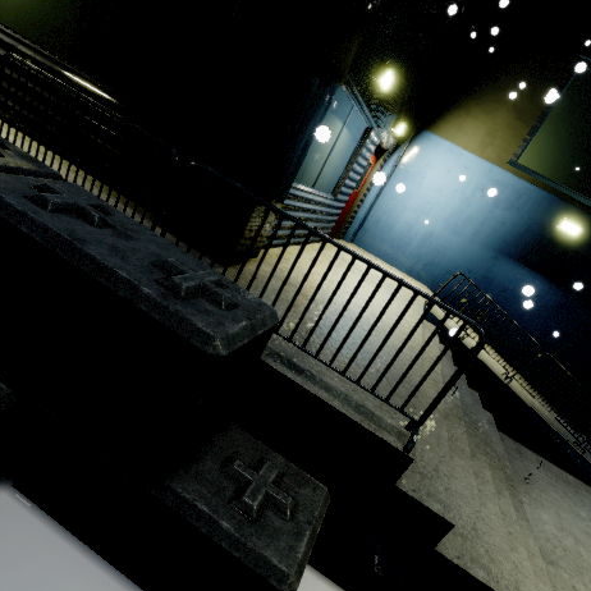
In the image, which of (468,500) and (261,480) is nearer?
(261,480)

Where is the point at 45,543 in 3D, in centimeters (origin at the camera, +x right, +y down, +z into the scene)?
(-160, 158, 241)

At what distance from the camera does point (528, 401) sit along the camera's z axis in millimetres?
9044

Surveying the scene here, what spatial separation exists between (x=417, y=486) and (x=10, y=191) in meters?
3.39

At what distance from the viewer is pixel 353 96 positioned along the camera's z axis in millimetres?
6517

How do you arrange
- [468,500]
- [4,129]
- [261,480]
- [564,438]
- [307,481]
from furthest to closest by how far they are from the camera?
[564,438] → [4,129] → [468,500] → [307,481] → [261,480]

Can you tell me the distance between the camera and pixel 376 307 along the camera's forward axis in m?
6.53

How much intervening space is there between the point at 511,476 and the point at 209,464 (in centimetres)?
585

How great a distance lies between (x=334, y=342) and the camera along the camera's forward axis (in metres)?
4.17

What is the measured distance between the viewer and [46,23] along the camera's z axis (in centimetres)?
531

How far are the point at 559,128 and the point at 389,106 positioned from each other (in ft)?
17.4

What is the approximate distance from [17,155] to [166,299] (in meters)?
2.00

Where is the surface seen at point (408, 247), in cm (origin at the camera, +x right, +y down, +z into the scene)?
(328, -133, 1226)

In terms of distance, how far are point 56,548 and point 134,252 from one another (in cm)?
195

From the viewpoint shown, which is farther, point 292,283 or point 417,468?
point 292,283

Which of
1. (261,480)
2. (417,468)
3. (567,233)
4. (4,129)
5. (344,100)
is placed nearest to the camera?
(261,480)

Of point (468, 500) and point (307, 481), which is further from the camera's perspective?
point (468, 500)

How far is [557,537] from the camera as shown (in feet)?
19.2

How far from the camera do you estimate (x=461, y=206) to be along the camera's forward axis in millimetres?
11721

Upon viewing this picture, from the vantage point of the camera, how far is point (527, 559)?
417cm

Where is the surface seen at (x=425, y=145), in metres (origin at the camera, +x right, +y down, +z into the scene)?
(3.52, -4.02, 11.79)

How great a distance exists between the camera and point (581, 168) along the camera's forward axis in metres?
10.9

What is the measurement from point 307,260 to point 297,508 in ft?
16.4
